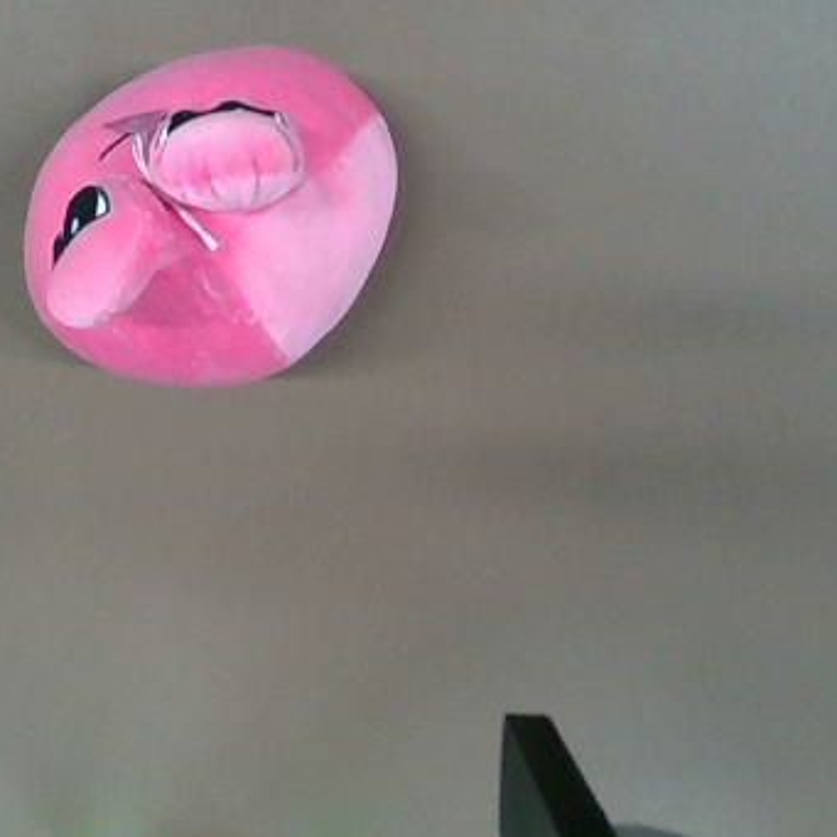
Estimate the pink toy at <209, 209>'s real width, not how big it looks in the image. [cm] -> 16.4
What distance is the pink toy at <209, 209> from the camera at in cm? -> 37.3
